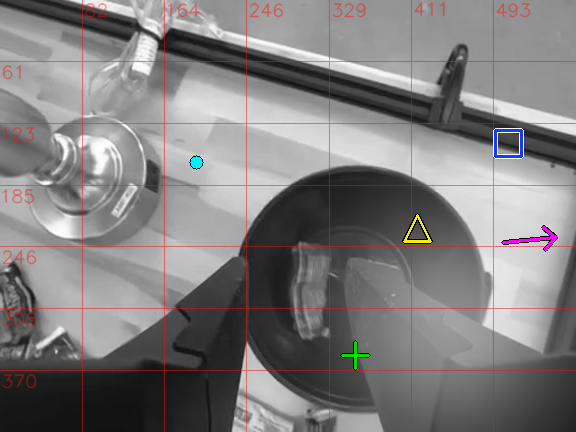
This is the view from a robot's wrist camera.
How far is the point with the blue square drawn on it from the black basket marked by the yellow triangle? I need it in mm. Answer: 131 mm
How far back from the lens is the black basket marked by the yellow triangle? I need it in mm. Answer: 300 mm
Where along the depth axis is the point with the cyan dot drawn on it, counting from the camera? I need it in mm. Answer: 392 mm
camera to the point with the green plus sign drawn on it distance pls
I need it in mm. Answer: 323 mm
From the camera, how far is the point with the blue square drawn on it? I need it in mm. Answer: 349 mm
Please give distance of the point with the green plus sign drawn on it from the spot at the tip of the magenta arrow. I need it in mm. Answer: 197 mm
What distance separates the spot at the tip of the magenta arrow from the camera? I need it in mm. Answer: 338 mm
